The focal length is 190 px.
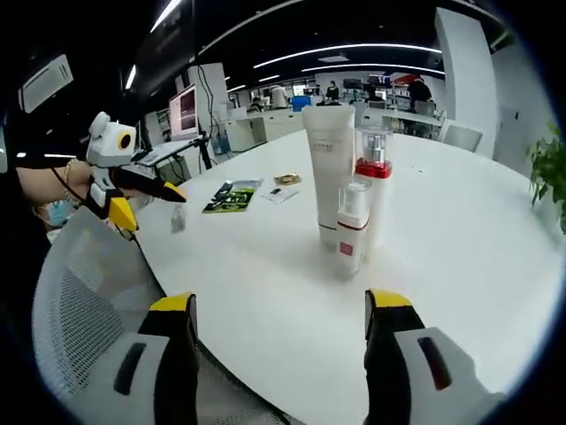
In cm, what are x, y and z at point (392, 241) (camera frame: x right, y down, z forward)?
(16.9, 4.3, 24.6)

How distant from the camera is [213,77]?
11.131ft

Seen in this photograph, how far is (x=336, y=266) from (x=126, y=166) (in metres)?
0.359

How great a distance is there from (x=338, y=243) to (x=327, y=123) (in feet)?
0.426

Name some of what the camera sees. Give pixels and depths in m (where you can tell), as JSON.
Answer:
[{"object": "red collar", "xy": [373, 168], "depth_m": 0.166}, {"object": "mesh office chair", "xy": [80, 283]}, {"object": "tall white tube", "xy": [328, 173], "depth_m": 0.208}, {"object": "red band", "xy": [351, 228]}]

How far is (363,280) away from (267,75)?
598.0cm

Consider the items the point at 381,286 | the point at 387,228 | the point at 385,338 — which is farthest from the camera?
the point at 387,228

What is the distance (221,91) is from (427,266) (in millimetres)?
4739

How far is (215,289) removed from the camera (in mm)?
229

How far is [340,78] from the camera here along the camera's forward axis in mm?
4215

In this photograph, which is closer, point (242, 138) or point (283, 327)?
point (283, 327)

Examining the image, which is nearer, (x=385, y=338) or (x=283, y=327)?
(x=385, y=338)

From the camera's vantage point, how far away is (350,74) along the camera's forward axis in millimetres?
4026

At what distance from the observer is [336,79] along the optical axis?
4281 mm

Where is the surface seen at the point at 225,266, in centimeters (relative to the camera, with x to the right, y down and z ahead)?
(-8.1, 8.0, 26.2)

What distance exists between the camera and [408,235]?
0.249 meters

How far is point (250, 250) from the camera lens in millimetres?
286

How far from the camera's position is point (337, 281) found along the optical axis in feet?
0.700
